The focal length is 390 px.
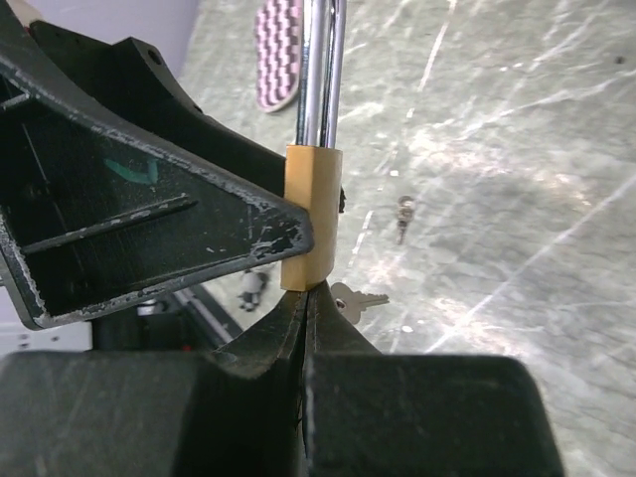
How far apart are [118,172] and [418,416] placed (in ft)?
0.371

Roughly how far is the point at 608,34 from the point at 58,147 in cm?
32.4

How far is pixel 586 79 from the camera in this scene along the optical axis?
26.6 centimetres

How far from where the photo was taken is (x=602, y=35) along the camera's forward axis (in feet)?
0.857

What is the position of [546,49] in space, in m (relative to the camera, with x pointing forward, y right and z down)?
(0.285, 0.163, -0.138)

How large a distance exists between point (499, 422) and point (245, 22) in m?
0.635

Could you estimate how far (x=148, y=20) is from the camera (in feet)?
2.162

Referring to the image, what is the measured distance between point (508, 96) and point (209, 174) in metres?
0.274

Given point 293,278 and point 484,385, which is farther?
point 293,278

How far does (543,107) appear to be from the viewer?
28.3cm

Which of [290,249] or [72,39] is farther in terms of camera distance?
[72,39]

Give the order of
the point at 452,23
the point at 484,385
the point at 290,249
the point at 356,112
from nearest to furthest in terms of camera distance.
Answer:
the point at 484,385 → the point at 290,249 → the point at 452,23 → the point at 356,112

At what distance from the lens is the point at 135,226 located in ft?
0.386

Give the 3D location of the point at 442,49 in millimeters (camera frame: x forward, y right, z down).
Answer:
(343, 104, -165)

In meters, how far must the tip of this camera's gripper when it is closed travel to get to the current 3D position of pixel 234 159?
0.068

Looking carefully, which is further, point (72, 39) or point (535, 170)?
point (535, 170)

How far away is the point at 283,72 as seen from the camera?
0.463 meters

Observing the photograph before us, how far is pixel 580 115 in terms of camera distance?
26.6 cm

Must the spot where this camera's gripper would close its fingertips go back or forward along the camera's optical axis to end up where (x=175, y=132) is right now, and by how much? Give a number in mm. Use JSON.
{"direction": "forward", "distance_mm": 26}

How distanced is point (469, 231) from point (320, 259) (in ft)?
0.722

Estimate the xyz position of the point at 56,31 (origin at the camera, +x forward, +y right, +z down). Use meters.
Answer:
(0.145, -0.101, -0.077)

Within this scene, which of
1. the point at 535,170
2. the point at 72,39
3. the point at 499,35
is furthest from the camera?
the point at 499,35

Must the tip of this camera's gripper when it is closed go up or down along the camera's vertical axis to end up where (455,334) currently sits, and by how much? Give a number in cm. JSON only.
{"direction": "down", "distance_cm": 6.0}

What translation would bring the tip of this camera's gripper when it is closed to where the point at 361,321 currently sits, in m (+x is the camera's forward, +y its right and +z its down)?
(0.230, 0.040, 0.064)

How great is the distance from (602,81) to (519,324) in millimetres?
175

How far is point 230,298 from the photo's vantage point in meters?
0.534

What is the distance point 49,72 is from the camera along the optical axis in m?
0.109
